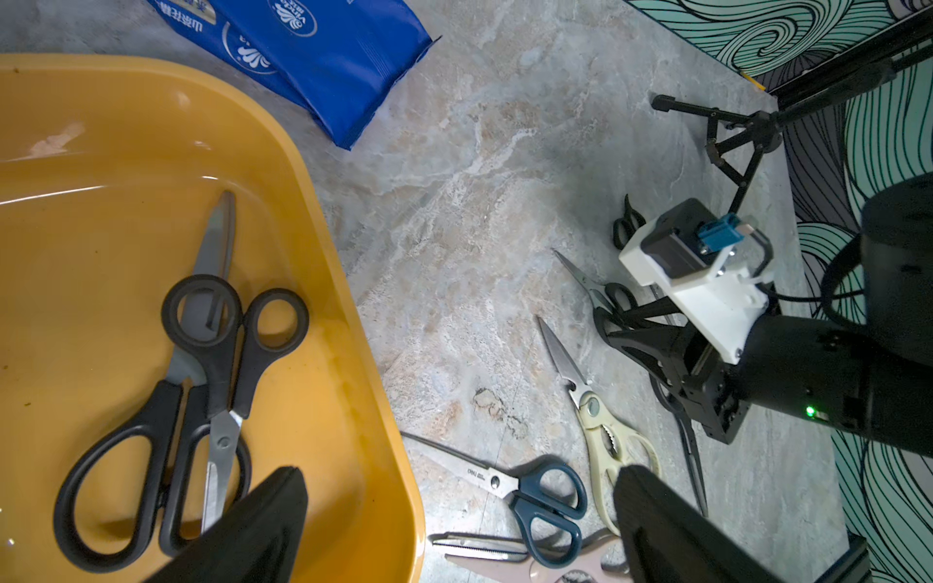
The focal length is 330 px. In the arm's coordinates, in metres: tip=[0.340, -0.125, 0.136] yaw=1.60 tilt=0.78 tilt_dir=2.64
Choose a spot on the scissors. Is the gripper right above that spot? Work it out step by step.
Scissors: at (532, 505)
Going straight down, the gripper lands at: (400, 439)
Gap right in the picture ≈ 0.122 m
Gap up in the picture ≈ -0.067 m
Picture right, in the arm's axes = (cos(yaw), sin(yaw)) = (cos(1.60), sin(1.60)) = (-0.029, 1.000)
Picture up, in the arm's axes = (-sin(yaw), cos(yaw)) = (-1.000, -0.029)
Move = gap right * picture right + gap up * picture up = 0.122 * (-0.029, 1.000) + (-0.067) * (-1.000, -0.029) = (0.063, 0.124) m
Goal = tip + move = (0.340, -0.125) + (0.063, 0.124) = (0.403, -0.001) m
Distance to move = sqrt(0.063^2 + 0.124^2) = 0.139 m
Lined up (within 0.02 m)? 0.139 >= 0.02, so no
